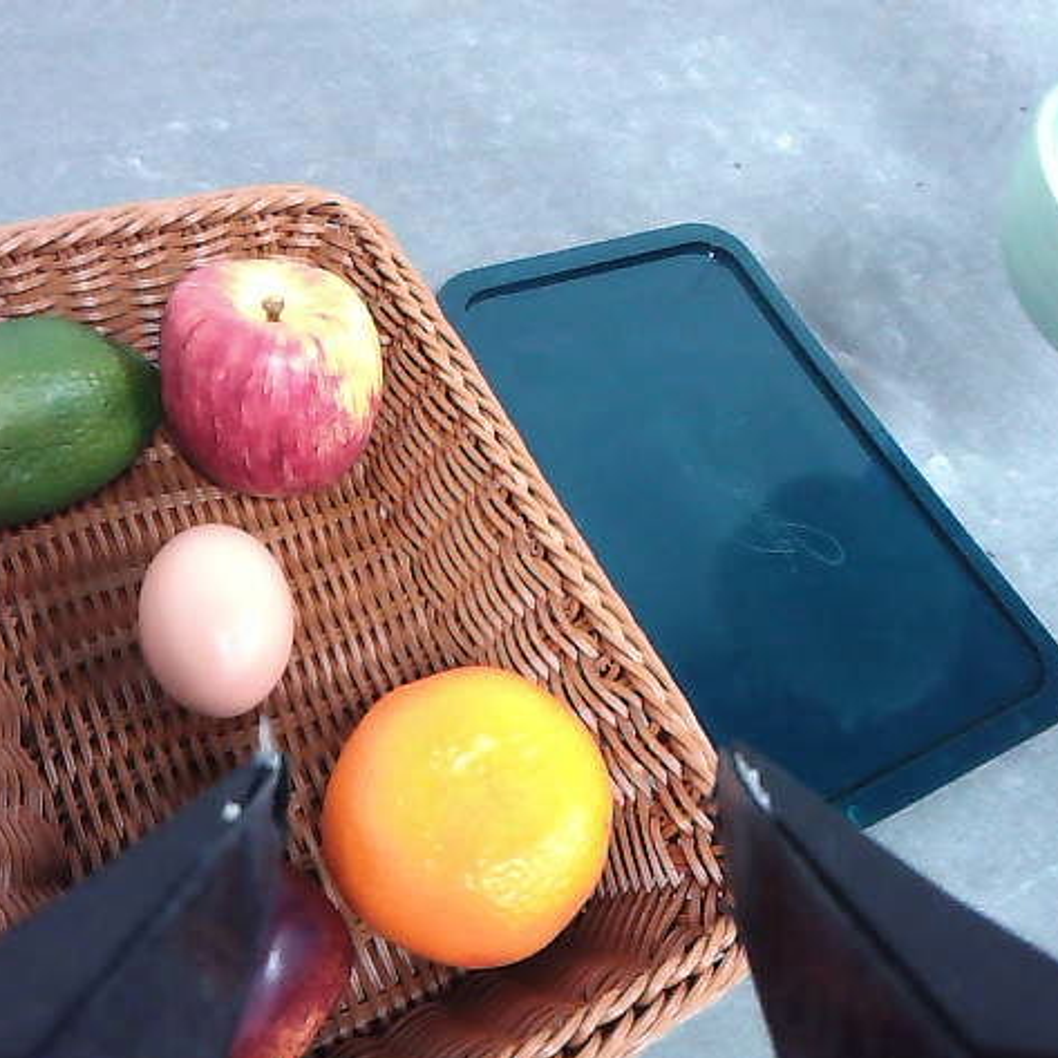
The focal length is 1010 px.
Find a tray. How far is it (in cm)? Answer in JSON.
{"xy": [752, 515], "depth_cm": 40.9}
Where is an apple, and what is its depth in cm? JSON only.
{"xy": [271, 372], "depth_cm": 30.3}
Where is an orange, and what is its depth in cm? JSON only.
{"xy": [466, 817], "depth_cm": 25.2}
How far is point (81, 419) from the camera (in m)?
0.308
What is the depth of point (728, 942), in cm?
25.2
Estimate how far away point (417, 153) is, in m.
0.487
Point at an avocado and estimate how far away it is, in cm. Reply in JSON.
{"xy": [16, 417], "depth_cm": 29.5}
